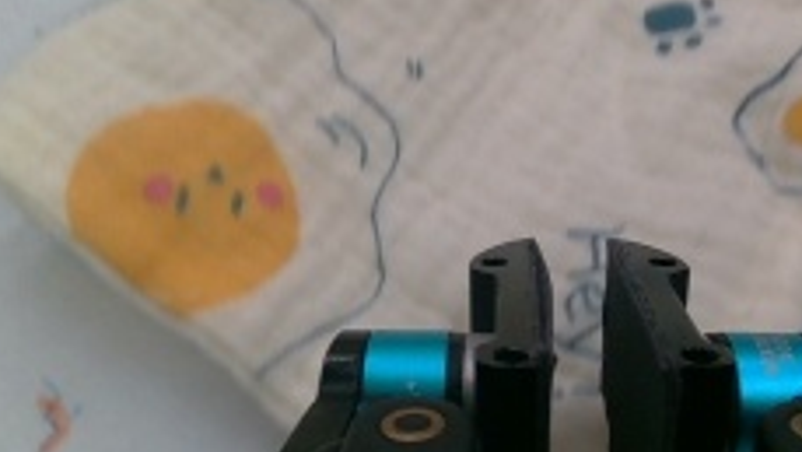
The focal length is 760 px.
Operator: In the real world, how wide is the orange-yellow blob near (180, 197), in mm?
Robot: 35
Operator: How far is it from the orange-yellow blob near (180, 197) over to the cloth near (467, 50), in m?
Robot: 0.061
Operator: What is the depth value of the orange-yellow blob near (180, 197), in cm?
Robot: 12.9
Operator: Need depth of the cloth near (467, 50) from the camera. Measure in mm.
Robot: 150
